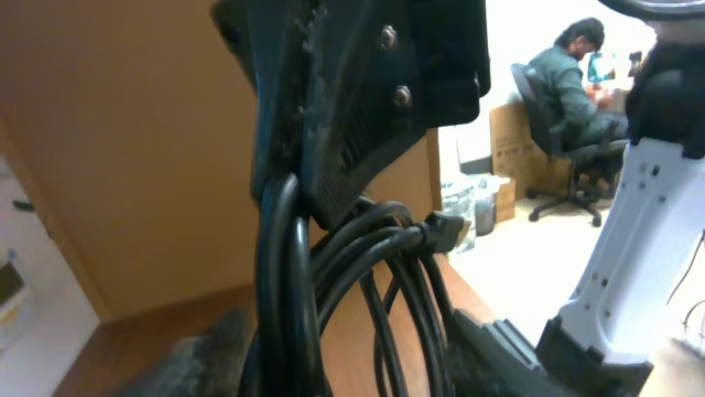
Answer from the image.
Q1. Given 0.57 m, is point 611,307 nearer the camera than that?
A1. yes

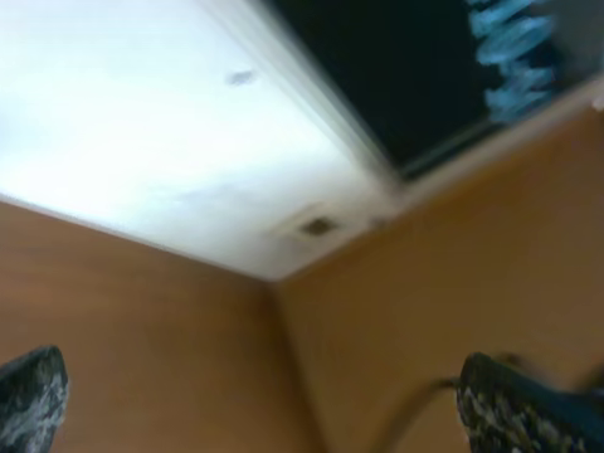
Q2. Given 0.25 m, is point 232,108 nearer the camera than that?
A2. no

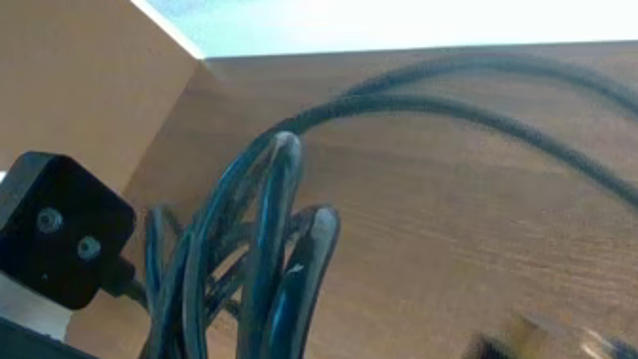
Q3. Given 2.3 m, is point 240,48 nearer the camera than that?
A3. yes

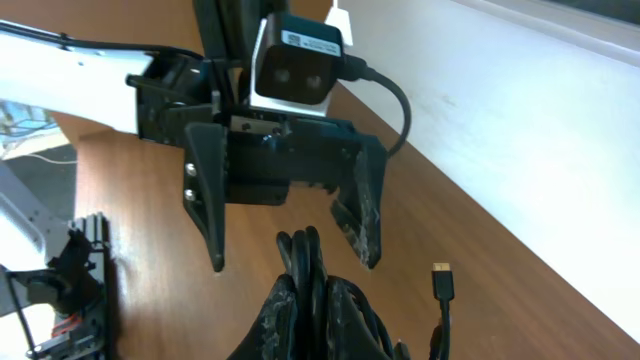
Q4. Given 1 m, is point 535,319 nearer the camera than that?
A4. yes

